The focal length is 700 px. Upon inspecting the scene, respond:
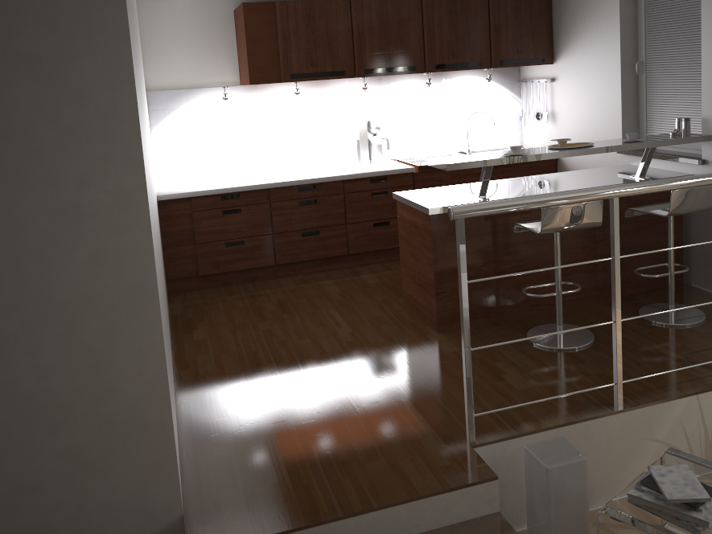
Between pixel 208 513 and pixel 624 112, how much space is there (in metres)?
4.18

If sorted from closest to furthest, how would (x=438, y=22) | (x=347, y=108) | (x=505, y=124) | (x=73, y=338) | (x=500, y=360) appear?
1. (x=73, y=338)
2. (x=500, y=360)
3. (x=438, y=22)
4. (x=347, y=108)
5. (x=505, y=124)

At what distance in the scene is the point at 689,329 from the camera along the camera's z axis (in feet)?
13.7

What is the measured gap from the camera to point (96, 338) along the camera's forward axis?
2613mm

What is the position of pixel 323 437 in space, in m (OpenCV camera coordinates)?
(-0.14, 0.76, 3.34)

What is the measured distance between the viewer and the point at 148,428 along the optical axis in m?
2.75

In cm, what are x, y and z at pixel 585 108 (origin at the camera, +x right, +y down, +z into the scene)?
(193, -132, 574)

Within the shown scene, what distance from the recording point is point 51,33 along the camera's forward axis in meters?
2.31

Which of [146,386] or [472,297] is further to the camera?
[472,297]

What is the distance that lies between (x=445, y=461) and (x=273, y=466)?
0.72 metres

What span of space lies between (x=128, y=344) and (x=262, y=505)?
2.69 ft

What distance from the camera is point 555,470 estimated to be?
9.58 ft

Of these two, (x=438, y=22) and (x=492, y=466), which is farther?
(x=438, y=22)

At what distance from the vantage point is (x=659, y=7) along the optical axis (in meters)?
4.87

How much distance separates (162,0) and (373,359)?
11.7ft

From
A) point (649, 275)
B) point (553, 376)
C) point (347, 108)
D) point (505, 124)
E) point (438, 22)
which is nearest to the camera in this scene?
point (553, 376)

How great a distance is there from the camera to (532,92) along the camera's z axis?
642 cm

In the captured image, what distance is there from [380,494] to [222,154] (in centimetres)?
391

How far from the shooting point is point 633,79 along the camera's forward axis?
5258 mm

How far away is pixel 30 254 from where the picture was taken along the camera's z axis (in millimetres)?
2479

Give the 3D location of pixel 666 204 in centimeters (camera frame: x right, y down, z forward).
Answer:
(194, -39, 433)

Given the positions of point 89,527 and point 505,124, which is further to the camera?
point 505,124

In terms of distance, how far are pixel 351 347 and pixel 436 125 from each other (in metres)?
2.97
